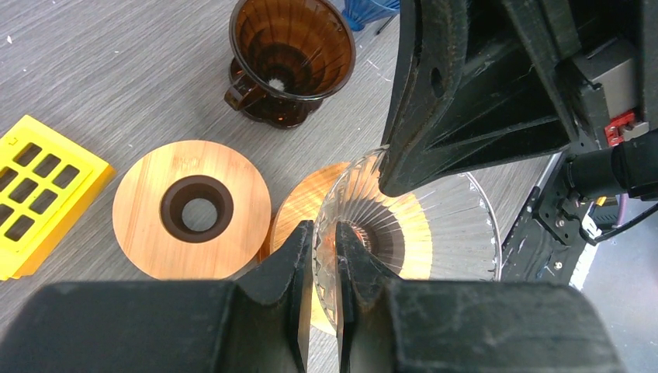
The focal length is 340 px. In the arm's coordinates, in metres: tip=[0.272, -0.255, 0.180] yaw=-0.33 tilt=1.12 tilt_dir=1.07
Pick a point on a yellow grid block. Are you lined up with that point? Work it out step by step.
Yellow grid block: at (39, 186)
Going straight down, the gripper lands at: (262, 246)
Error right in the image ≈ -0.164 m
Error up in the image ≈ 0.038 m
Image right, in the arm's axes = (cos(yaw), sin(yaw)) = (cos(-0.33), sin(-0.33)) = (0.946, -0.324)
Image up, in the arm's axes = (-sin(yaw), cos(yaw)) = (0.324, 0.946)
Move = error right × image right + error up × image up = -0.164 × (0.946, -0.324) + 0.038 × (0.324, 0.946) = (-0.143, 0.089) m
Goal = tip + move = (0.272, -0.255) + (-0.143, 0.089) = (0.129, -0.166) m
Length of the move = √((-0.143)² + 0.089²) = 0.168 m
Lined up (within 0.02 m)? 0.168 ≥ 0.02, so no
